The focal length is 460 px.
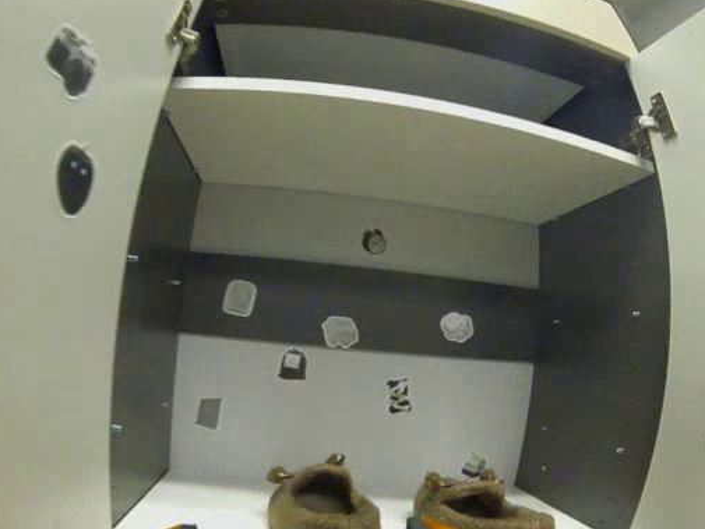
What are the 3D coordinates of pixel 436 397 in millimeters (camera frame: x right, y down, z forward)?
(116, 198, 569)

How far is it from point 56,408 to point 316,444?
0.398m

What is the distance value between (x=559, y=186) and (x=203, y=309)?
1.591 feet

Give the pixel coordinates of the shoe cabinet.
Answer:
(390, 144)

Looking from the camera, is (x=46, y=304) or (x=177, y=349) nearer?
(x=46, y=304)

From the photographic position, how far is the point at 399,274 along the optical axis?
1.987ft

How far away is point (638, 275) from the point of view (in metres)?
0.423

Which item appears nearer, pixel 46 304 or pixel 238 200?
pixel 46 304

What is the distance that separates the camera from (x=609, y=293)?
18.71 inches

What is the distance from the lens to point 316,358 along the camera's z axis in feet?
1.846

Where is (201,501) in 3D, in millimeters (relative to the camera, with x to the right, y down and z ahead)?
(-168, 304, 419)

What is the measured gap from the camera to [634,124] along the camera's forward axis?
1.327ft

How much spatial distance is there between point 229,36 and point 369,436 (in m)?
0.620

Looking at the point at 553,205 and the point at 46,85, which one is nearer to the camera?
the point at 46,85

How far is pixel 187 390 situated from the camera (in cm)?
52.9

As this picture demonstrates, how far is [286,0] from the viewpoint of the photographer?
42.9 cm

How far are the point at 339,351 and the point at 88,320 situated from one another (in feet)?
1.212

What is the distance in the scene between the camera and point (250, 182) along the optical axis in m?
0.600
